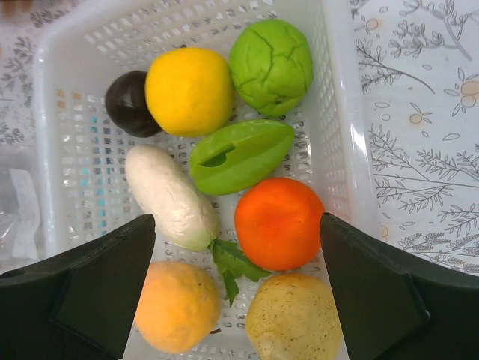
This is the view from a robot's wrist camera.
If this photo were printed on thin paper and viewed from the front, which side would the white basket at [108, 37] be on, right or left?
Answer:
left
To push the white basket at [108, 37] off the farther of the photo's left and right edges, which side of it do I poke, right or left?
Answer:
left
